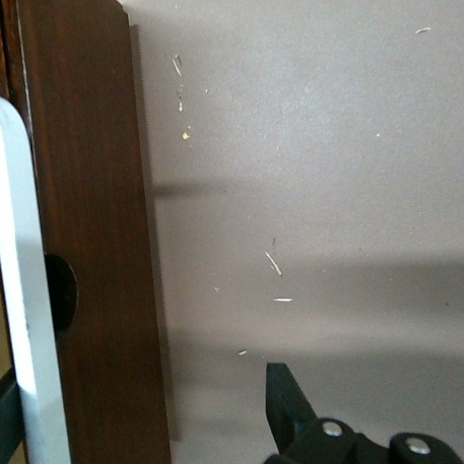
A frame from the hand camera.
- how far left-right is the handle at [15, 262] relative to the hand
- 4.0 centimetres left
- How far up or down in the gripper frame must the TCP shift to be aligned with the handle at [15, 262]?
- 5.4 centimetres up
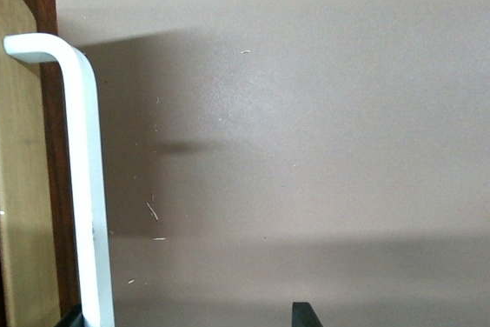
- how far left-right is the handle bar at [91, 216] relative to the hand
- 3.8 centimetres left
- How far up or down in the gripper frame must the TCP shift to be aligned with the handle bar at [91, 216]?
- 5.2 centimetres up
